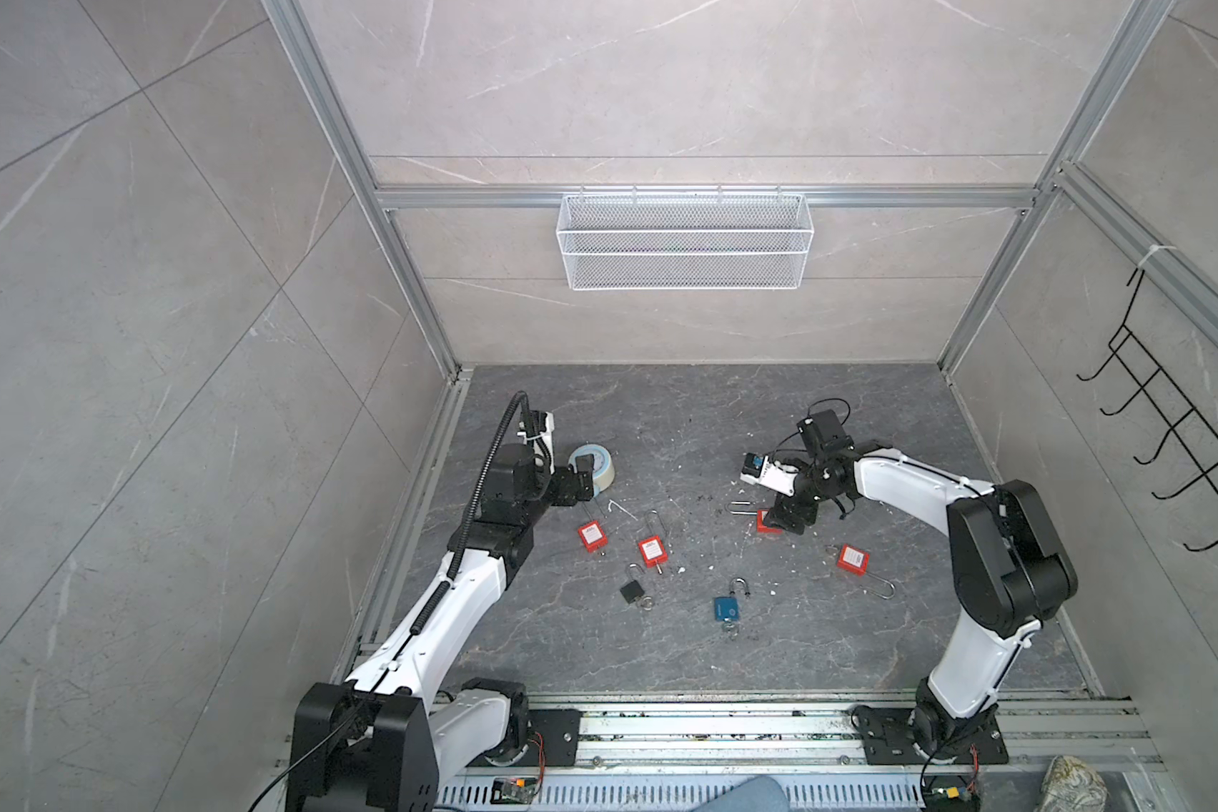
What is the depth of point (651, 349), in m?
1.234
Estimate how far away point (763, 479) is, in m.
0.863
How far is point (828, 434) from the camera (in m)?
0.790
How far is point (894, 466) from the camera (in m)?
0.648
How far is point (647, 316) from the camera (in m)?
1.163
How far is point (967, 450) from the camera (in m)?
1.087
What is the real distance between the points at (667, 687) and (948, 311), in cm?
96.3
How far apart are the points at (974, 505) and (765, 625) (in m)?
0.457
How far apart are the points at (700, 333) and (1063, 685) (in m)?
0.906
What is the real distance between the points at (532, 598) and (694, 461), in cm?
39.7
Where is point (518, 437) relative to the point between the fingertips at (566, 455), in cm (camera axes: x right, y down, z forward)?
-4.2, -3.7, -12.2
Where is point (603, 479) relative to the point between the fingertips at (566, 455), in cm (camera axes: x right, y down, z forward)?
4.3, 5.7, 12.8
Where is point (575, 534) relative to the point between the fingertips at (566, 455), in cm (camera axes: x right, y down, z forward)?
-0.5, 15.3, 9.9
